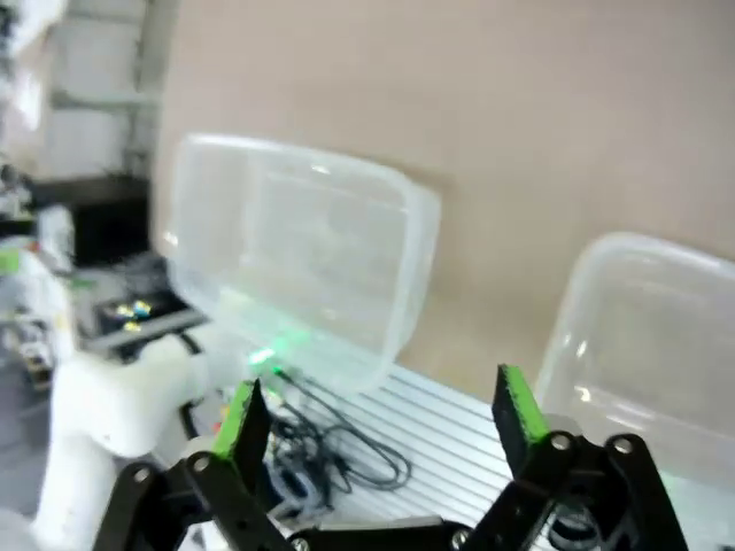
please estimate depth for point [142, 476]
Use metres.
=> Point [142, 476] sits about 0.086 m away.
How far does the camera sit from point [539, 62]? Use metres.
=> Approximately 0.317 m.
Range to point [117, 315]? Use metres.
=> 2.049 m from the camera.
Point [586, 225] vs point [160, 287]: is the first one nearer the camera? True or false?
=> True
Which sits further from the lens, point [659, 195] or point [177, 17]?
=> That's point [177, 17].
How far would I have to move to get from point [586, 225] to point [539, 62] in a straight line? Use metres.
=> Best guess: 0.153 m.
